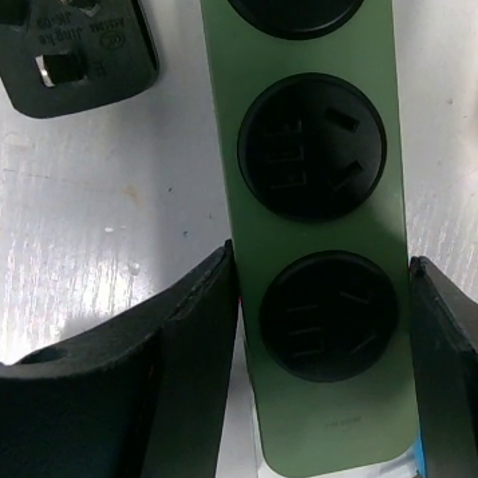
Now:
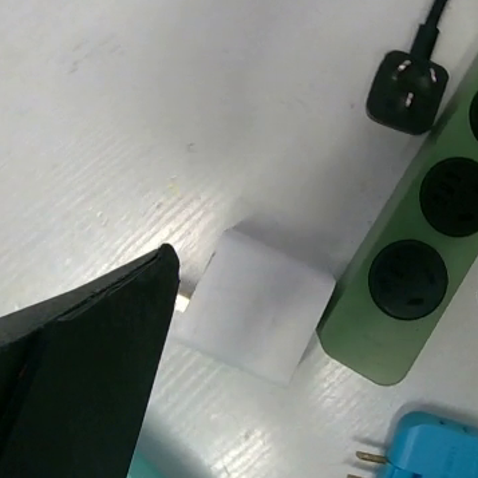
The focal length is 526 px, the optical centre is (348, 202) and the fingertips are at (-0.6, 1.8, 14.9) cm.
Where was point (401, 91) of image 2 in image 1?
[42, 45]
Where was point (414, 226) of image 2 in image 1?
[278, 244]
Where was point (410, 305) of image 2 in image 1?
[355, 349]
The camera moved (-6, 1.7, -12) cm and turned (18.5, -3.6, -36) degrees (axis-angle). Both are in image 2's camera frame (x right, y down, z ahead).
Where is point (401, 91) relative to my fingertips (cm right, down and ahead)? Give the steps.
Match in image 1: (42, 45)
Lens distortion: small
Corrected for the turn = (42, 45) rotated by (-18.5, 3.6, 36) degrees = (191, 89)
Shift in x = 191 − 401 = -210 px
Pixels from centre = 191 − 348 = -157 px
Depth = (focal length × move right − pixels from centre × move ahead) ÷ shift = (526 × (-6) − (-157) × (-12)) ÷ (-210) = (-3156 − 1884) ÷ (-210) = -5040 ÷ (-210) = 24.0 cm
Right of the camera = (x − centre x) × depth ÷ focal length = (401 − 348) × 24.0 ÷ 526 = 2.4 cm
Down from the camera = (y − centre y) × depth ÷ focal length = (91 − 202) × 24.0 ÷ 526 = -5.1 cm
Offset = (right, down, depth) − fingertips = (2.4, -5.1, 24.0) − (-0.6, 1.8, 14.9) = (3.0, -6.9, 9.1) cm
Is that point where the fingertips would close? no
